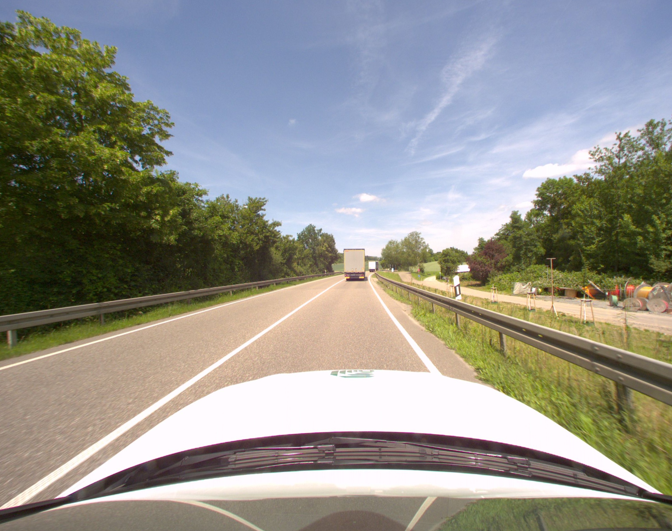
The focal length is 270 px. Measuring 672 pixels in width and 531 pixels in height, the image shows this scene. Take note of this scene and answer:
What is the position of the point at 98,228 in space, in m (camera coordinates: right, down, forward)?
(-8.60, -1.30, 10.20)

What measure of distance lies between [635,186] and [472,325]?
40.9 meters

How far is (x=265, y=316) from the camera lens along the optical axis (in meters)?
9.06

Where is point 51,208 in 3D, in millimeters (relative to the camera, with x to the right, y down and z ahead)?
(-8694, -1715, 8685)

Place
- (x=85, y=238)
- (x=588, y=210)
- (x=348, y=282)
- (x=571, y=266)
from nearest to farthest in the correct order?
(x=85, y=238), (x=348, y=282), (x=588, y=210), (x=571, y=266)

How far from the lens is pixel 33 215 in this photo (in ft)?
30.1

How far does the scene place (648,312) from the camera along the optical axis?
22.3 meters

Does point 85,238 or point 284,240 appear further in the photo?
point 284,240

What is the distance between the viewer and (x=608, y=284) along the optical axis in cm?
2981

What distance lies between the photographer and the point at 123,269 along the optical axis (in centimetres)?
1185

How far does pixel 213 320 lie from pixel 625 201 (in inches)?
1761

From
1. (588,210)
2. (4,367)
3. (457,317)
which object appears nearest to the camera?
(4,367)

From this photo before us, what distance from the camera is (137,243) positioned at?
41.2 feet

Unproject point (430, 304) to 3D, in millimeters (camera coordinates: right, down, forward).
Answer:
(3290, 1361, 9205)

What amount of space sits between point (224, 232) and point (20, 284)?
30.9ft

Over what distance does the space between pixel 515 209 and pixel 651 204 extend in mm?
20906

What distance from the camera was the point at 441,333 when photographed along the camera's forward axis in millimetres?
5802

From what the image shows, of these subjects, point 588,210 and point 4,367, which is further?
point 588,210

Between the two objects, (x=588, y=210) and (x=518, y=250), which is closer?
(x=588, y=210)

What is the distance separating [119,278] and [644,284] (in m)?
41.2

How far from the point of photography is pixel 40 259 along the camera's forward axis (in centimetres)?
907

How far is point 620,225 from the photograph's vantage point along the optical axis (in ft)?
110

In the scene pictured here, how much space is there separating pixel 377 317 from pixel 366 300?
15.4ft
